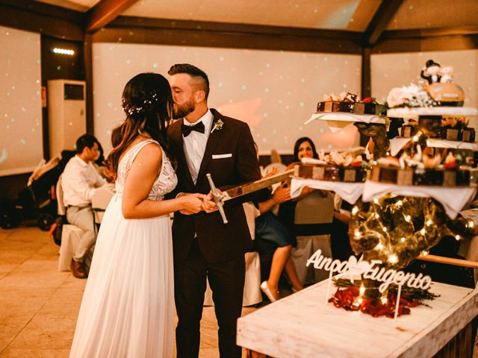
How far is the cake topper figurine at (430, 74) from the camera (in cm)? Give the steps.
Opposite edges: (430, 59), (430, 84)
True span ≈ 9.0 cm
Span in the image = 84 - 59 = 25 px
Focal length ≈ 550 px
Depth = focal length · true span / span in the image = 550 · 9.0 / 25 = 198.0 cm
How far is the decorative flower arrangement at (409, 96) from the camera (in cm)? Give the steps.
Opposite edges: (387, 103), (437, 101)
True span ≈ 17.5 cm
Span in the image = √((437 - 387)² + (103 - 101)²) = 50 px
Depth = focal length · true span / span in the image = 550 · 17.5 / 50 = 192.5 cm
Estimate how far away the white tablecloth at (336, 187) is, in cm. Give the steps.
Opposite edges: (290, 189), (362, 194)
True span ≈ 25.8 cm
Span in the image = √((362 - 290)² + (194 - 189)²) = 72 px
Depth = focal length · true span / span in the image = 550 · 25.8 / 72 = 197.1 cm
